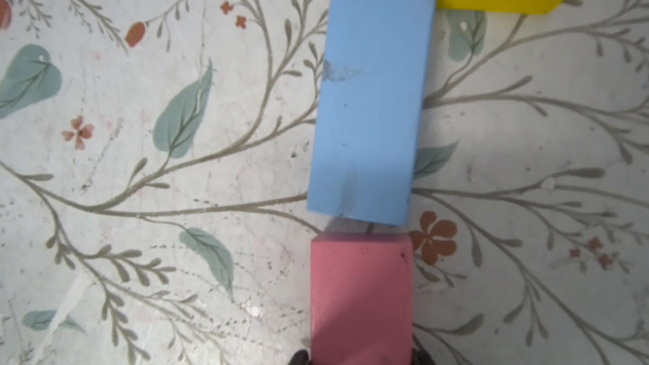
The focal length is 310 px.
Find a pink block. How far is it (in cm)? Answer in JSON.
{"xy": [360, 347], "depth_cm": 8.7}
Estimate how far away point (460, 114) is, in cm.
9.9
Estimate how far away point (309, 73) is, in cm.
10.2
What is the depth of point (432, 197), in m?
0.100
